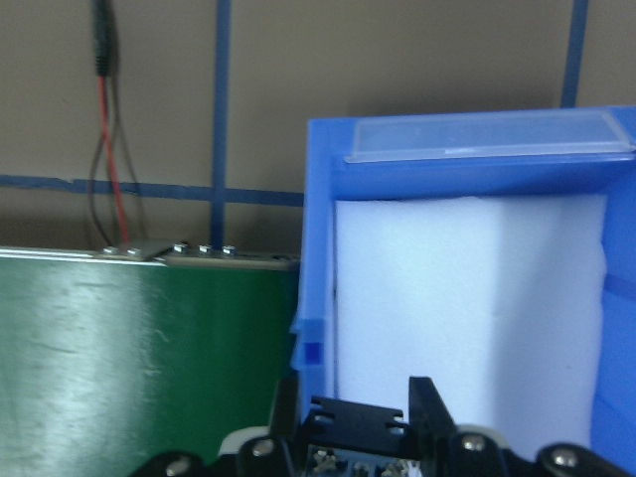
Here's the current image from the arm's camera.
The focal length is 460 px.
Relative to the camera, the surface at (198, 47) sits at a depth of 31.6 cm.
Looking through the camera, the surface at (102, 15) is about 31.1 cm away.
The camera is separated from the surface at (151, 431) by 28.4 cm.
